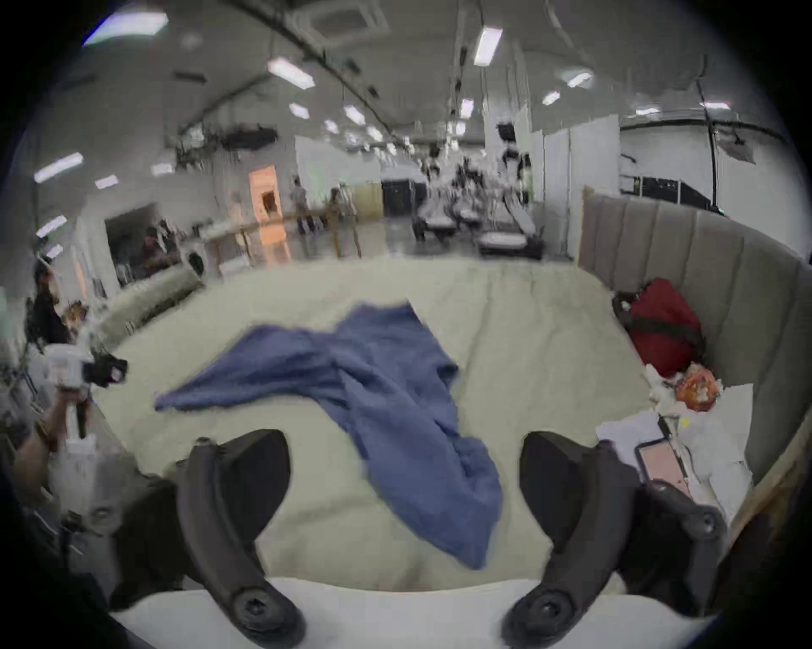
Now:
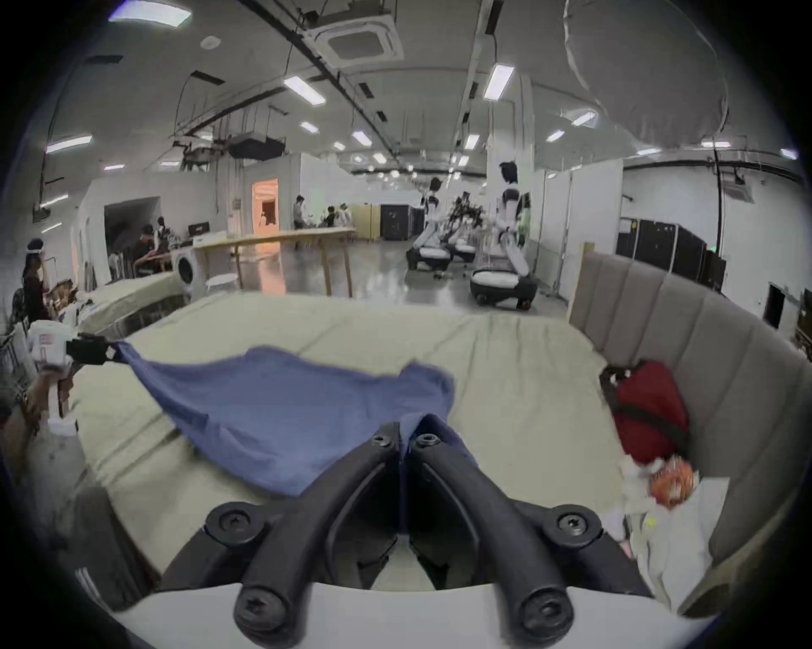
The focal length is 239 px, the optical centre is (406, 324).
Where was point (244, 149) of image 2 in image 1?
[237, 141]
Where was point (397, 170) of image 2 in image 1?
[394, 144]
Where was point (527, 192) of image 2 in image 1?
[526, 152]
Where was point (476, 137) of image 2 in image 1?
[470, 103]
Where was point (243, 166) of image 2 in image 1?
[238, 158]
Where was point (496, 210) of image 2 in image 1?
[497, 171]
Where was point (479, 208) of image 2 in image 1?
[481, 172]
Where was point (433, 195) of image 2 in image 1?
[433, 163]
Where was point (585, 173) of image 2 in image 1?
[582, 130]
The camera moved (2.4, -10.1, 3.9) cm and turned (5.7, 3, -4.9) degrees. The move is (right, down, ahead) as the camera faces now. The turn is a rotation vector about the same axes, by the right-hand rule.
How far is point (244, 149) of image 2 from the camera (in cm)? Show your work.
In image 1: (237, 141)
Lens distortion: too large to triangulate
Depth ≈ 433.9 cm
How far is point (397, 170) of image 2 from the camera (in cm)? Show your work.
In image 1: (394, 144)
Lens distortion: too large to triangulate
Depth ≈ 665.3 cm
